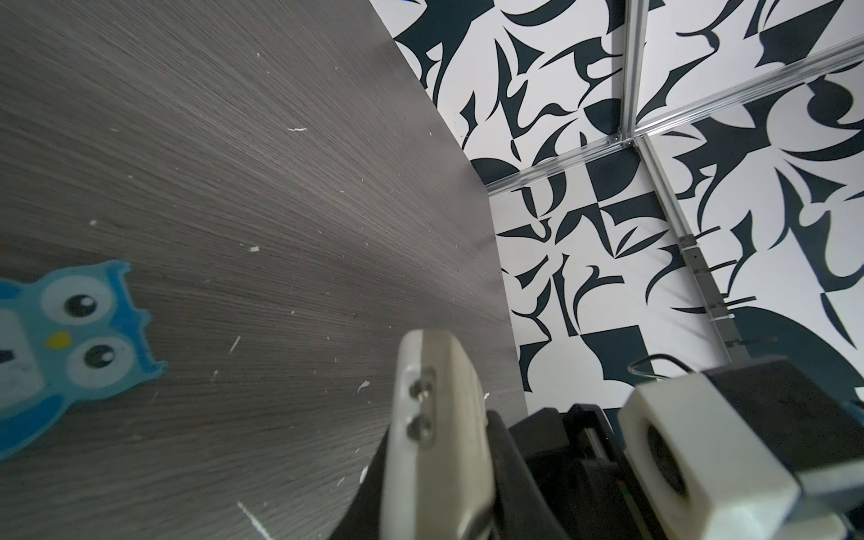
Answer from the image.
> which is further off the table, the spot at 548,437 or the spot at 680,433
The spot at 680,433
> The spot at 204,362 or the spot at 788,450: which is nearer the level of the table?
The spot at 204,362
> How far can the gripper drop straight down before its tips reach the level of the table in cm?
13.4 centimeters
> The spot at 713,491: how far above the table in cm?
20.0 centimeters
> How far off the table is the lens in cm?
18.3 centimeters
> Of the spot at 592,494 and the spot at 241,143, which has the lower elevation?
The spot at 241,143
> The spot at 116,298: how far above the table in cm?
1.7 centimeters
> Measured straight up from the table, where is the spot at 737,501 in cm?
20.3 centimeters
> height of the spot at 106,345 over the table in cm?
1.8 centimeters
